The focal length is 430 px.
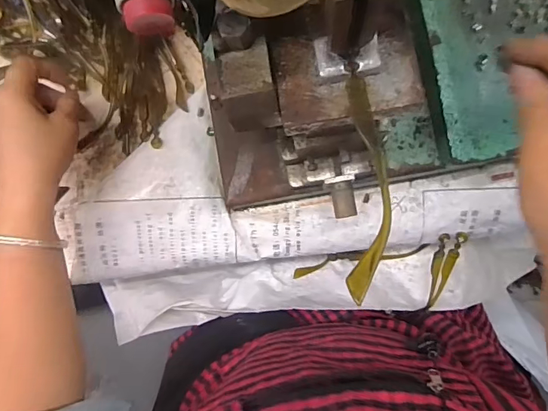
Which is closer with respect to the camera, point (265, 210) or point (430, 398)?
point (430, 398)

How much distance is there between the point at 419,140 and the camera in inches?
15.55

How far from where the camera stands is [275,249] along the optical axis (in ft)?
1.453

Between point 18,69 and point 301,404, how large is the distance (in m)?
0.356

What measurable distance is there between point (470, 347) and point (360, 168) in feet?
0.893

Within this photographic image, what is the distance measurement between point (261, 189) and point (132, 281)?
9.07 inches

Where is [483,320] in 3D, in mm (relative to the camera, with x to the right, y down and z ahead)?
(276, 152, 572)

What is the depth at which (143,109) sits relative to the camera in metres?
0.454

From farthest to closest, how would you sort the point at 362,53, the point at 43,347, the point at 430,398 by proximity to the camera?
the point at 43,347
the point at 430,398
the point at 362,53

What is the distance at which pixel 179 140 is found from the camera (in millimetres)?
441

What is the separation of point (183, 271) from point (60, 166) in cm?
22.9

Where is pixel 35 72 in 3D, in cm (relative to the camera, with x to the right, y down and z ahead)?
(-21.6, -12.1, 39.1)

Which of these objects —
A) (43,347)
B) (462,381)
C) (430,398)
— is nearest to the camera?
(430,398)

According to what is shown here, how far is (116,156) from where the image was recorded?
46.9cm

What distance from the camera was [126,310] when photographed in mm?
500

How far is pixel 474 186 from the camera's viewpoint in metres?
0.426

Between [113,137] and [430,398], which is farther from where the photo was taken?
[113,137]

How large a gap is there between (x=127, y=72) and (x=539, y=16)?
1.283 feet

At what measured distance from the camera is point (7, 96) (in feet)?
1.179

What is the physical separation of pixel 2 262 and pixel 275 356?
23.4 cm

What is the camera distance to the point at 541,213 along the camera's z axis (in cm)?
24.6

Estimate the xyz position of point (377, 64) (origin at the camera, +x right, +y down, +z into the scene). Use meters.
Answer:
(0.057, -0.078, 0.240)

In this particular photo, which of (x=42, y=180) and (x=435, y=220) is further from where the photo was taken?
(x=435, y=220)
